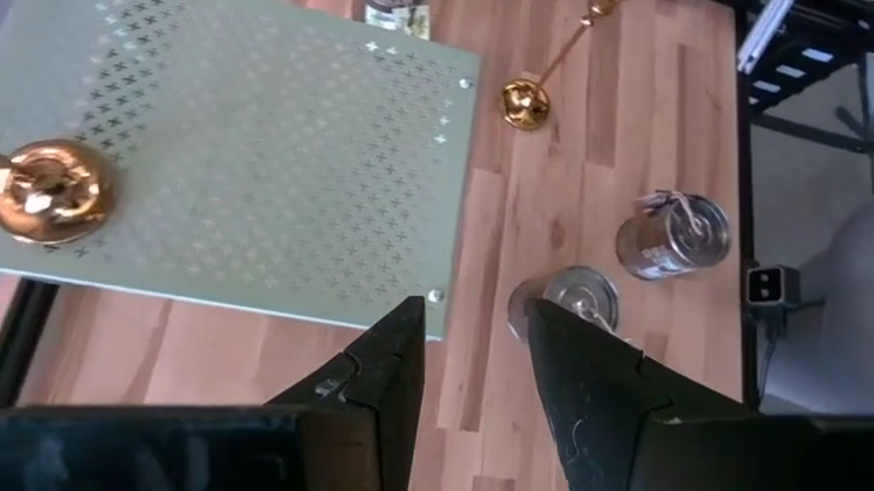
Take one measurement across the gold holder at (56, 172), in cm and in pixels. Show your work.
True span ≈ 6.4 cm
Edges: (57, 139), (57, 243)
Apparent span = 243 - 139 = 104 px
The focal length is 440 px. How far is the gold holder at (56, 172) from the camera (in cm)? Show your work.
Depth = focal length × true span / apparent span = 440 × 6.4 / 104 = 27.1 cm
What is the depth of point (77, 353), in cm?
38.2
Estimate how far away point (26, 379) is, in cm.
37.0
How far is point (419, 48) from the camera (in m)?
0.35
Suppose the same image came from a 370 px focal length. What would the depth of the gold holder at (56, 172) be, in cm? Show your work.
Depth = focal length × true span / apparent span = 370 × 6.4 / 104 = 22.8 cm
